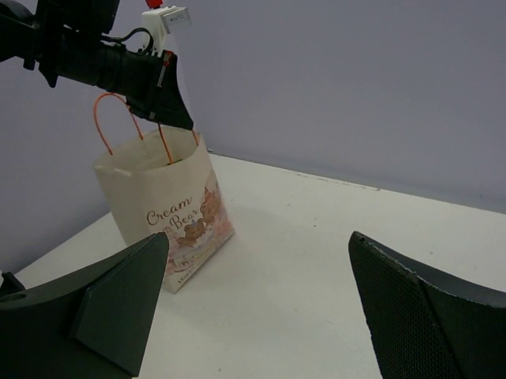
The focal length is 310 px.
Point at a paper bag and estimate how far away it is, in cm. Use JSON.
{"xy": [153, 195], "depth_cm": 51.1}
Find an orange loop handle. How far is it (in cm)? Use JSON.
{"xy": [99, 99], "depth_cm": 84.8}
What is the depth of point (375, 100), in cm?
74.8
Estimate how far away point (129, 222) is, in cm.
53.7
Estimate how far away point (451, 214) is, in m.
0.699
